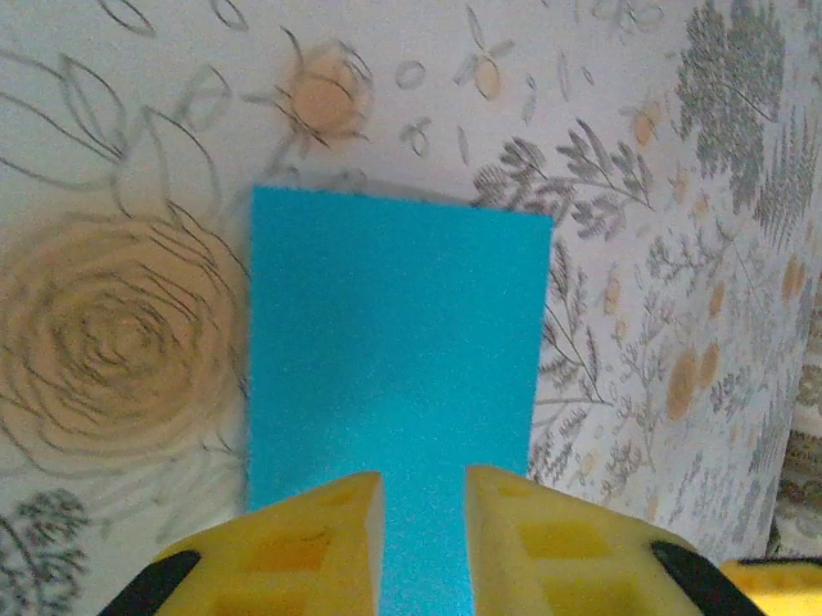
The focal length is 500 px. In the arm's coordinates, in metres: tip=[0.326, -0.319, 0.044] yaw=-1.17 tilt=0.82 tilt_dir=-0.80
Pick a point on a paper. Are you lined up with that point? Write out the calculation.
Paper: pixel (392, 334)
Spot straight below the gripper: (353, 453)
Offset right in the picture: about 0.011 m
Offset up in the picture: about 0.026 m
Picture right, in the arm's axes = (cos(yaw), sin(yaw)) = (cos(-1.17), sin(-1.17)) = (0.390, -0.921)
Picture up, in the arm's axes = (-sin(yaw), cos(yaw)) = (0.921, 0.390)
Move = offset right * picture right + offset up * picture up = 0.011 * (0.390, -0.921) + 0.026 * (0.921, 0.390) = (0.028, 0.000) m
Goal = tip + move = (0.326, -0.319) + (0.028, 0.000) = (0.354, -0.319) m
Length of the move = sqrt(0.028^2 + 0.000^2) = 0.028 m
Lined up (within 0.02 m)? 0.028 >= 0.02, so no
